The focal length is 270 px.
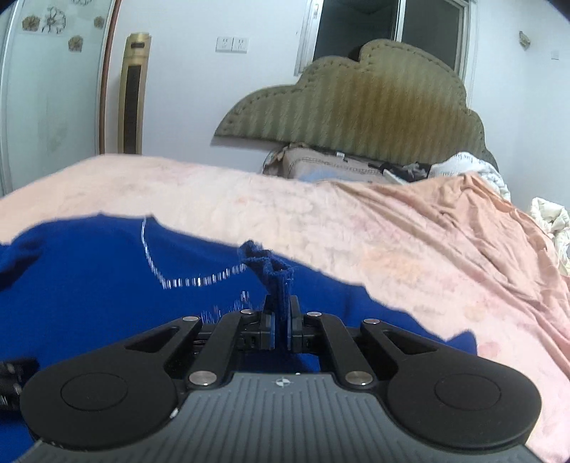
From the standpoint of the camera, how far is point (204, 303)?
0.258m

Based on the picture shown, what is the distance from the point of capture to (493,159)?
59.46 inches

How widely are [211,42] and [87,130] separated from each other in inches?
33.17

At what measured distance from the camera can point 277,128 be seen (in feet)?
4.399

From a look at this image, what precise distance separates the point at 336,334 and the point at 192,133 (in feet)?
4.895

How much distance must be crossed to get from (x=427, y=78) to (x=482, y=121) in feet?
2.025

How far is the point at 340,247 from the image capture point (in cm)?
40.8

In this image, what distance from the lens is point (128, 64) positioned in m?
0.889

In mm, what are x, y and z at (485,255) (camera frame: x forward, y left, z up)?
(424, -414, -34)

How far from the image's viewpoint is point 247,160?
1.445 metres

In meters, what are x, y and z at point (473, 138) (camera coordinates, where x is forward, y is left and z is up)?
(1.423, -1.367, 0.718)

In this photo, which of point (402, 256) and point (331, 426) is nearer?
point (331, 426)

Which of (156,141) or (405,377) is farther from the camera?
(156,141)

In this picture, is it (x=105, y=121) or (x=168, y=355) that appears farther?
(x=105, y=121)

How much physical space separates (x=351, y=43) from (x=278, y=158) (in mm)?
862

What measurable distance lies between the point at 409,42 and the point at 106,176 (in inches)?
68.13

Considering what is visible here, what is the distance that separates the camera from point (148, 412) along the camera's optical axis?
0.134 feet

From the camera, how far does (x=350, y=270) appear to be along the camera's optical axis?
1.176 feet

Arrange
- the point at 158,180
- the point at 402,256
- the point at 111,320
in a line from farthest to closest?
the point at 158,180
the point at 402,256
the point at 111,320

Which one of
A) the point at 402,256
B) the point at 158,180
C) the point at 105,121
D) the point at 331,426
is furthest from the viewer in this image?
the point at 105,121

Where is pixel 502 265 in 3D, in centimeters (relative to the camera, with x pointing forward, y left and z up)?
(38.5, -43.1, -5.2)

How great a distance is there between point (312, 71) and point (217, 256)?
50.37 inches

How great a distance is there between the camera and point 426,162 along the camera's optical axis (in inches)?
58.98
